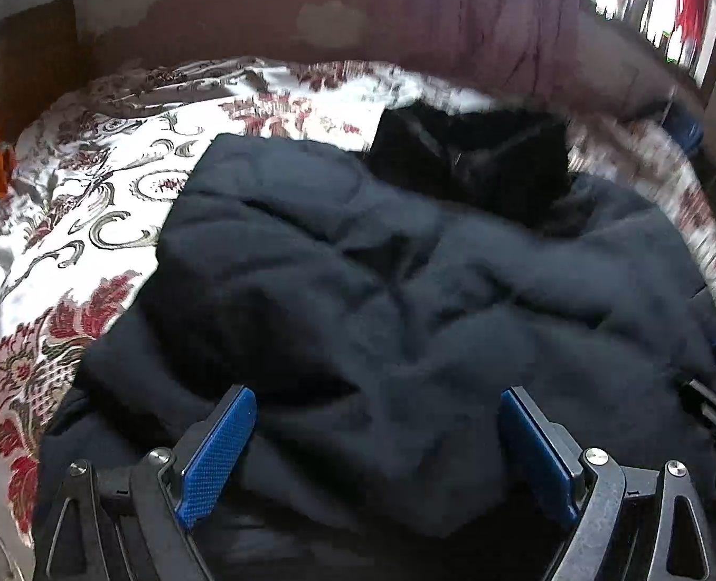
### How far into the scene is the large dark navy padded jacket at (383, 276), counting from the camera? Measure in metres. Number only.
0.170

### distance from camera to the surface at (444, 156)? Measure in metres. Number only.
0.269

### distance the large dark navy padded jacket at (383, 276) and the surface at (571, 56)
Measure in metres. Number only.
1.132

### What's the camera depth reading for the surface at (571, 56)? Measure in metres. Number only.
0.677

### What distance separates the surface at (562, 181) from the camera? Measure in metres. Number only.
0.262

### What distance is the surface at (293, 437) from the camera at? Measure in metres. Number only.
0.108

